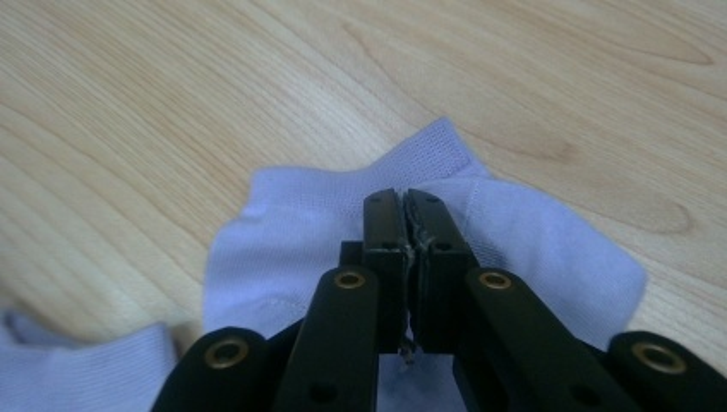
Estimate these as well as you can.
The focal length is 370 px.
Prompt: Determine the distance from the surface at (715, 299) to the surface at (297, 275). (in m) Number only.
Response: 0.124

Prompt: Determine the distance from the surface at (726, 127) to the surface at (136, 18). (in m) Number only.
Response: 0.228

Prompt: Determine the distance from the surface at (278, 155) to the surface at (549, 127). (in m) Number only.
Response: 0.096

Prompt: What's the distance to the surface at (715, 299) from the camera position (m)? Number only.
Response: 0.112

Prompt: Looking at this photo, what's the depth of the surface at (549, 127) (m)? Number only.
Response: 0.131

Prompt: i need the depth for the surface at (297, 275)
(in m) Number only.
Response: 0.095

Prompt: I need to know if the surface at (136, 18) is closer than 0.2 m to the camera.
Response: yes

Prompt: Depth of the surface at (278, 155) from the viewer (m)? Number only.
Response: 0.132

